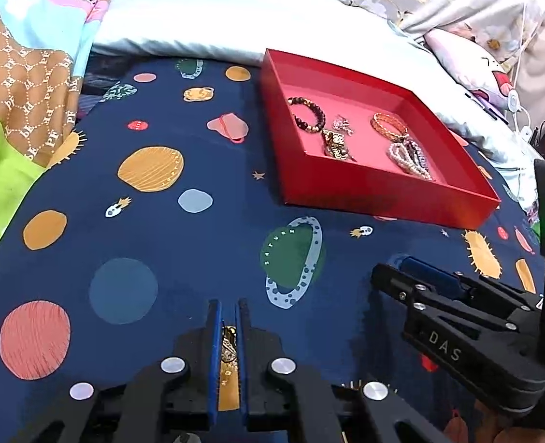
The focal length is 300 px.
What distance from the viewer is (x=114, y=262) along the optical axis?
0.16m

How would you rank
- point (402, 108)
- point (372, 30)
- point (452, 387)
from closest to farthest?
point (452, 387) → point (402, 108) → point (372, 30)

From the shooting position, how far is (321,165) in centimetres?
19.9

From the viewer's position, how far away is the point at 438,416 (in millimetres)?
148

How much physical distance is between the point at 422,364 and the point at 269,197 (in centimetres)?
17.1

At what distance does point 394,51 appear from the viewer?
74.8cm

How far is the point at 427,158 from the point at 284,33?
1.089 ft

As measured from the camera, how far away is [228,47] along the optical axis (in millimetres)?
361

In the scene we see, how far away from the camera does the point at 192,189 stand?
215 millimetres

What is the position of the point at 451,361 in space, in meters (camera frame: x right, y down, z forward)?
(0.082, 0.060, 0.104)

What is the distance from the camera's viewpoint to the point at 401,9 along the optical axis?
3.016 ft

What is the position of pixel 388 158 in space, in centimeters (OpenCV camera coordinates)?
(13.8, -7.3, 32.6)

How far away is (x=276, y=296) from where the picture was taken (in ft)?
0.58

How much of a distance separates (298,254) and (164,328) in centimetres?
10.0

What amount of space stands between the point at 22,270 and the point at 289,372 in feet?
0.56

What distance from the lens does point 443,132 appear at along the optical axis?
13.53 inches

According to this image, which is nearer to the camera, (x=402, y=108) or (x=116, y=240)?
(x=116, y=240)

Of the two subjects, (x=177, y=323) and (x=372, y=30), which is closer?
(x=177, y=323)

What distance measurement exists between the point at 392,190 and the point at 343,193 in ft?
0.14

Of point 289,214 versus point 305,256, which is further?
point 289,214

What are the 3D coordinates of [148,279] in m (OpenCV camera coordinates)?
(-0.071, 0.034, 0.160)

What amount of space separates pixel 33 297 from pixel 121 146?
0.15 meters

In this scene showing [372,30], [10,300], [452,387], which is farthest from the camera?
[372,30]
